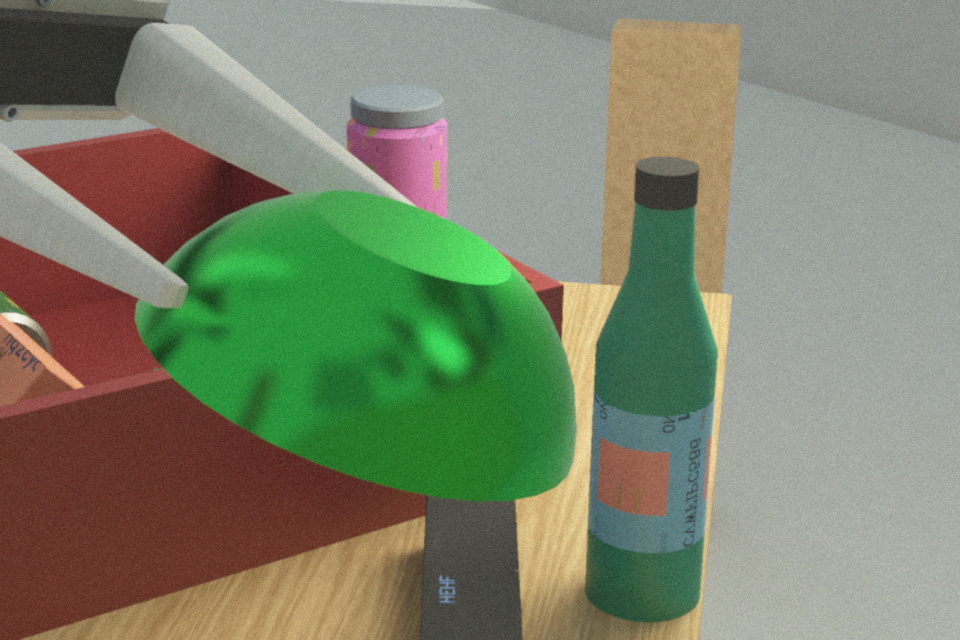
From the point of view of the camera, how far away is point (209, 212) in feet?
4.287

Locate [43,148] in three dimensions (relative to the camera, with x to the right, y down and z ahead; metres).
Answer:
(-0.299, -0.117, 1.225)

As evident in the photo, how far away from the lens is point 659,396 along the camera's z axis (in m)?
0.854

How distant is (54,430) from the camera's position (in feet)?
2.792

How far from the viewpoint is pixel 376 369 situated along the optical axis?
289 mm

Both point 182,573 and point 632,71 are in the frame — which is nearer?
point 182,573

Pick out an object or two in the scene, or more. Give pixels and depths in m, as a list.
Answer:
- bottle [653, 413]: 0.858 m

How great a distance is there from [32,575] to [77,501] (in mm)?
42

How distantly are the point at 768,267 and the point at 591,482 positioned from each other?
8.558ft

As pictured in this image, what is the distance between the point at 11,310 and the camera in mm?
1094

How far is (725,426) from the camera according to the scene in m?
2.796

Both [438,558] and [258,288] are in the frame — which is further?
[438,558]

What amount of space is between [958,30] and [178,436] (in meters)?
3.595

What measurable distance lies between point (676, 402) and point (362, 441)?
1.906ft

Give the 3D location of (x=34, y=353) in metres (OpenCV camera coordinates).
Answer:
(-0.234, 0.018, 0.938)

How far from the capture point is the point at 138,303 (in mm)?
318

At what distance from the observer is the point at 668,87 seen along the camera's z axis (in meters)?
2.258

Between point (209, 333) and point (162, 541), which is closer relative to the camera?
point (209, 333)
